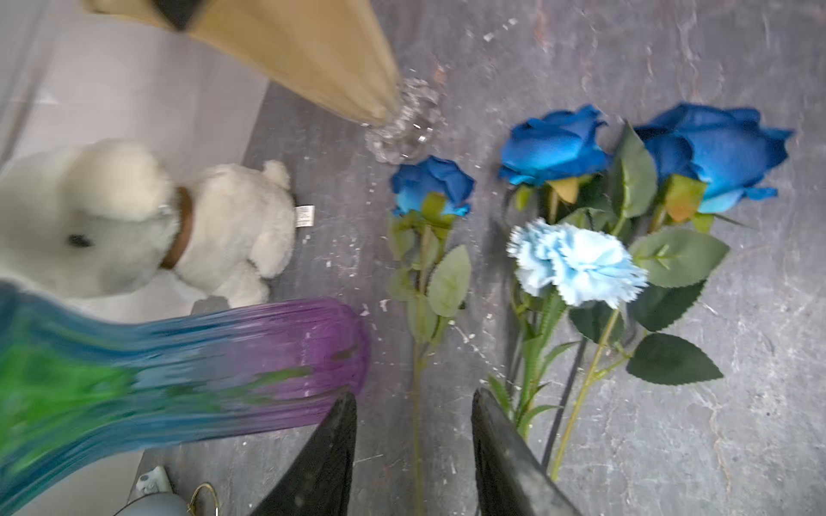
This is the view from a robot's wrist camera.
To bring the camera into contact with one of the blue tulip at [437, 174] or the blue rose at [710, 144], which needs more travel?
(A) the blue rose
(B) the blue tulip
(B)
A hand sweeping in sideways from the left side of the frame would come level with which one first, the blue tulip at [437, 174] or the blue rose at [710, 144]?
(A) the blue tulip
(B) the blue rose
(A)
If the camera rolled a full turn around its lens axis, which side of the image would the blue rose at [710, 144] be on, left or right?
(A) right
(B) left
(A)
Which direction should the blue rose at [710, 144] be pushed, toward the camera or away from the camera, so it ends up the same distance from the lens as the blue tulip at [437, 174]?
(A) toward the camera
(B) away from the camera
(B)
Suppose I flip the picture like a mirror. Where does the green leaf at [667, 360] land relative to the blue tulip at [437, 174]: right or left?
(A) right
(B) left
(B)
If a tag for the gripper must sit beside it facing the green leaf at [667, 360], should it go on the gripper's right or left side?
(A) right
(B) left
(A)
